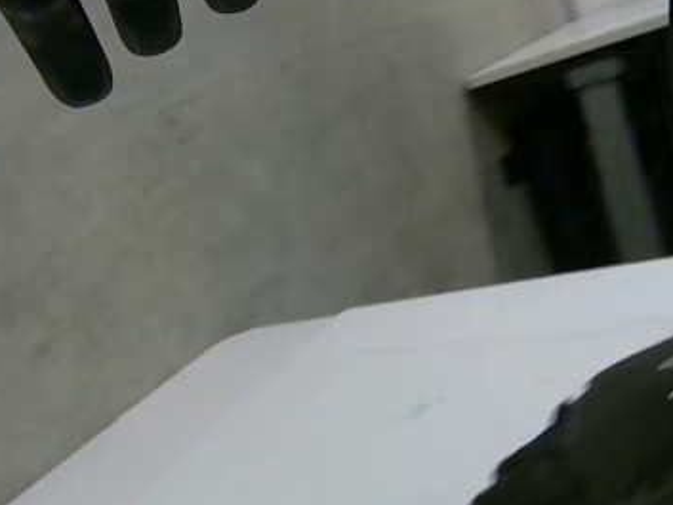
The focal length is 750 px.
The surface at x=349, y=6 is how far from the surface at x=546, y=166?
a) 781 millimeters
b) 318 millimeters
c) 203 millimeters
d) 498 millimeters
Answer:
a)
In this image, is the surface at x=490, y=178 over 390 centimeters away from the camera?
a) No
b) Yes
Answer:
a)
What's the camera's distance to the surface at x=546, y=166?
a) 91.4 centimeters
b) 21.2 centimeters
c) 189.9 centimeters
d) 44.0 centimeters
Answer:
c)
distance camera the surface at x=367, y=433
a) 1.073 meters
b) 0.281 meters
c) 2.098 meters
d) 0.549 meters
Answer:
d)
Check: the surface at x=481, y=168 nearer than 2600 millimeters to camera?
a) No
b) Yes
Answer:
b)
